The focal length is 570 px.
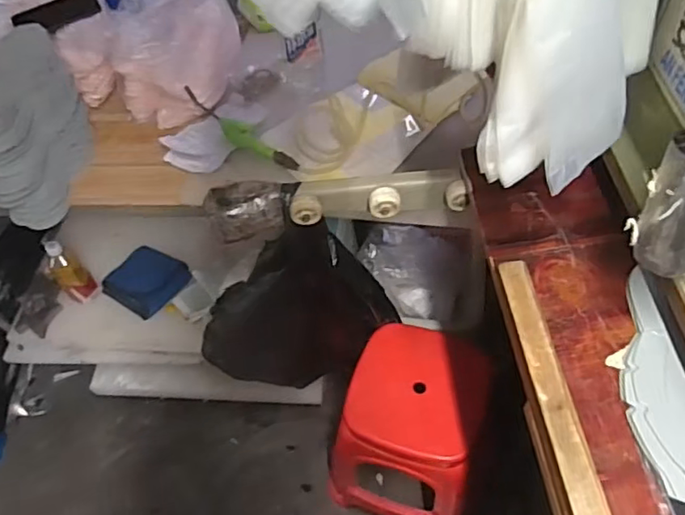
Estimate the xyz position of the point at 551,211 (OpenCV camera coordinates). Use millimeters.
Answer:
(262, -57, 708)

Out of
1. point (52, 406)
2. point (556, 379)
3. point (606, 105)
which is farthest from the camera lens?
point (52, 406)

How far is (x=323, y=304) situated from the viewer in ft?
3.349

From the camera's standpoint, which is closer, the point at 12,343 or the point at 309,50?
the point at 309,50

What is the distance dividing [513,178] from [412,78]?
1.226 ft

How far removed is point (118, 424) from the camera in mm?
1482

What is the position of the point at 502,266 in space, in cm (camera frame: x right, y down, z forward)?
(18.3, 1.0, 64.5)

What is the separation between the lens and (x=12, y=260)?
150.4cm

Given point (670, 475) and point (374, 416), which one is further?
point (374, 416)

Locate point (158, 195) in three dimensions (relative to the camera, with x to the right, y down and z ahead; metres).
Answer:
(-0.321, -0.107, 1.030)

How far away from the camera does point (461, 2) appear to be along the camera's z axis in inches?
18.17

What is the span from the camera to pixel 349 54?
3.636 feet

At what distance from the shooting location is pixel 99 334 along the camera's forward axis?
136.0cm

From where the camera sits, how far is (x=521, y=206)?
726mm

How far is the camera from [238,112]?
1150 millimetres

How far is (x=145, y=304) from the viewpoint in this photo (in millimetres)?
1363

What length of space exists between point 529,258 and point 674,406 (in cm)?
22.2

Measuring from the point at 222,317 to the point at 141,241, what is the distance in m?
0.689

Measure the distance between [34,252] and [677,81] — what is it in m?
1.524

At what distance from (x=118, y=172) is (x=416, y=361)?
0.656 metres

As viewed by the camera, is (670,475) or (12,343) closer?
(670,475)

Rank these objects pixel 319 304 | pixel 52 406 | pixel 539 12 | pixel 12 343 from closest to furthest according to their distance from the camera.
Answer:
pixel 539 12, pixel 319 304, pixel 12 343, pixel 52 406

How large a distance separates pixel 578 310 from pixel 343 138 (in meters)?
0.556
